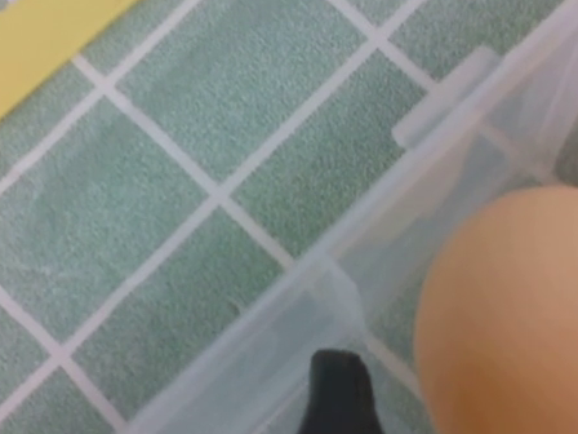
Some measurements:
**The spot at pixel 118,109 — depth?**
19.3 cm

**How far does the yellow knife near 4,70 lie from the point of view of this shot?**
20.1 cm

**Checking: how far is the spot at pixel 283,189 from my camera right now?**
18.0 cm

**Quick one: depth of the spot at pixel 390,5?**
18.7 cm

**depth from camera for the spot at pixel 232,191**
18.1 cm

**What is the depth value of the spot at pixel 38,381?**
17.6 cm

**How far is the spot at pixel 390,5 to the yellow knife near 4,70?**
9.8 cm

**Depth estimate for the spot at pixel 19,140, please.**
19.5 cm

